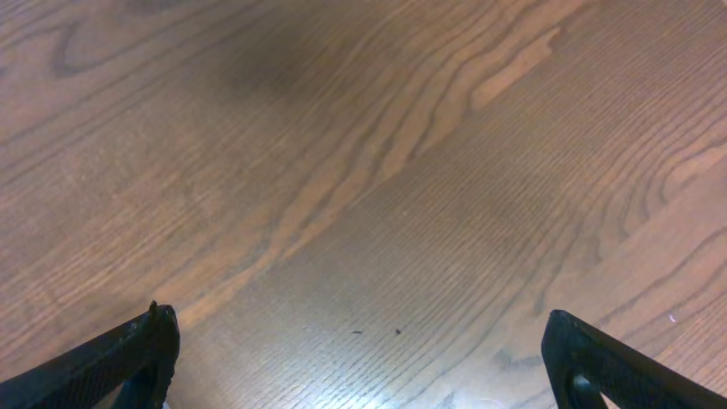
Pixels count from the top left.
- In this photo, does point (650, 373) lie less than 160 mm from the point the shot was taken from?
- yes
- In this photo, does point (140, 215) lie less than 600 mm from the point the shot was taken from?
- yes
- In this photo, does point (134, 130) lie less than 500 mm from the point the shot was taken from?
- yes
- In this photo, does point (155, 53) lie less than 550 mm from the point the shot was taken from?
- yes
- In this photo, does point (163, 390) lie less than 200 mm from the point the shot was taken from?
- yes
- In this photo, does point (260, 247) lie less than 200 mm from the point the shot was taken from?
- no
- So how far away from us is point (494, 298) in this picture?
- 327 mm
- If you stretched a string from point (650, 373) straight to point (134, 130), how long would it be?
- 375 mm
